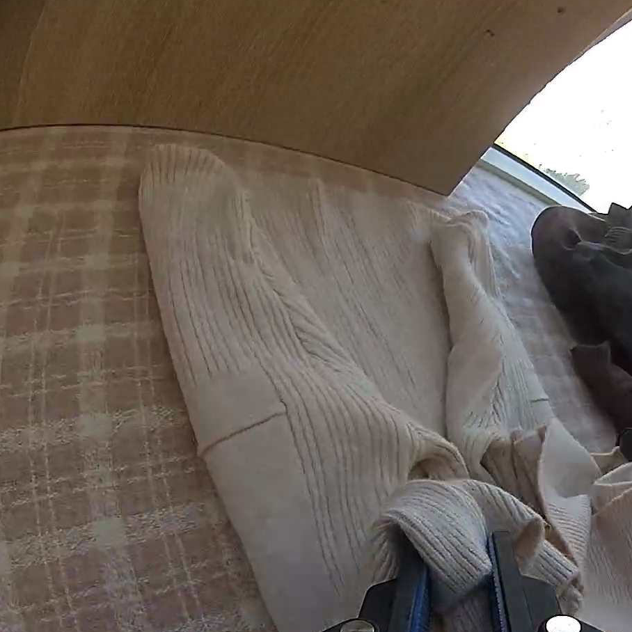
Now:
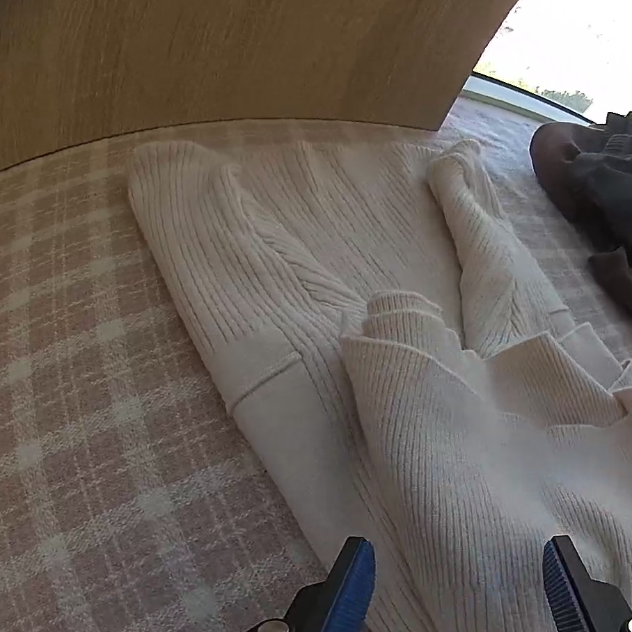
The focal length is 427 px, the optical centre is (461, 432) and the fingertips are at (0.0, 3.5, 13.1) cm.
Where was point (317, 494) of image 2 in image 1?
[281, 557]
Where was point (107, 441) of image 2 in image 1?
[68, 454]
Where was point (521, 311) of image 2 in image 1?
[504, 396]
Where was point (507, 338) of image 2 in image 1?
[487, 422]
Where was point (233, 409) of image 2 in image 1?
[206, 451]
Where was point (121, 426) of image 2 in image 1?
[85, 441]
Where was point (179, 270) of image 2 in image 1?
[174, 287]
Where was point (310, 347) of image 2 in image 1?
[296, 401]
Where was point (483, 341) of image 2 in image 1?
[463, 422]
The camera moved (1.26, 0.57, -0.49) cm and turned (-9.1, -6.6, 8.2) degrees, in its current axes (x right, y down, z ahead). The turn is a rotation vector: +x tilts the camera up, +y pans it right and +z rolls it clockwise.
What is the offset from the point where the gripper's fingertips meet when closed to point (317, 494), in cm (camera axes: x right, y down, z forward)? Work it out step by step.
Same point in image 1: (281, 557)
Lens distortion: too large to triangulate
Depth ≈ 14.6 cm
Right of the camera ≈ -5.2 cm
Down from the camera ≈ 2.2 cm
Offset = (right, down, depth) - fingertips = (-5.2, 2.2, 14.6) - (0.0, 3.5, 13.1) = (-5.2, -1.3, 1.5) cm
Between the fingers? no
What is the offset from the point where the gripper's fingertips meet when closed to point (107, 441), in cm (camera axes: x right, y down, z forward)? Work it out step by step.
Same point in image 1: (68, 454)
Lens distortion: too large to triangulate
Depth ≈ 12.1 cm
Right of the camera ≈ -13.5 cm
Down from the camera ≈ 0.3 cm
Offset = (right, down, depth) - fingertips = (-13.5, 0.3, 12.1) - (0.0, 3.5, 13.1) = (-13.5, -3.2, -1.0) cm
Between the fingers? no
